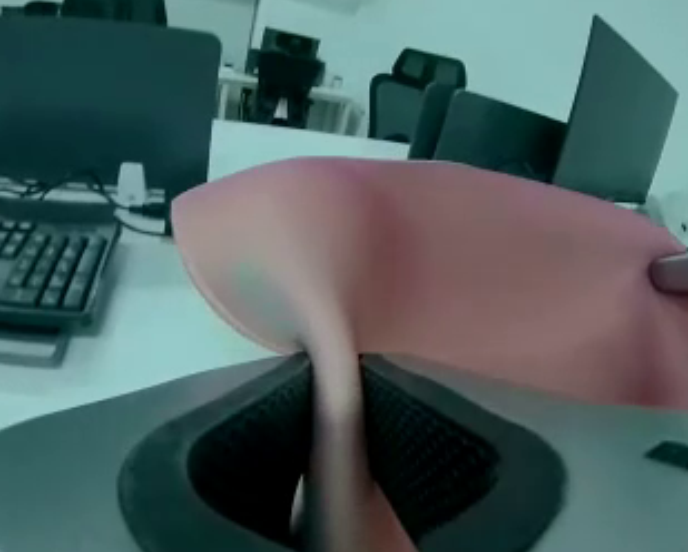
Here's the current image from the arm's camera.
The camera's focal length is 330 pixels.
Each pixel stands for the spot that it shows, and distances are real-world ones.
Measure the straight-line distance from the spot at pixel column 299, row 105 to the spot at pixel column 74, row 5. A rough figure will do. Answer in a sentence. That's roughly 194 cm.
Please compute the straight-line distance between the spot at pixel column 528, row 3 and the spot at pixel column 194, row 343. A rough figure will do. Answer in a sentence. They're about 205 cm apart.
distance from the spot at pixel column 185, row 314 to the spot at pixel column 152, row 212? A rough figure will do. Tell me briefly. 19 cm
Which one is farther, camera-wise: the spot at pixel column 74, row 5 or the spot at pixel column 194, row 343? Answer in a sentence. I'd go with the spot at pixel column 74, row 5.
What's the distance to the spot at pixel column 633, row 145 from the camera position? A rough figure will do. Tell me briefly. Depth: 66 cm.
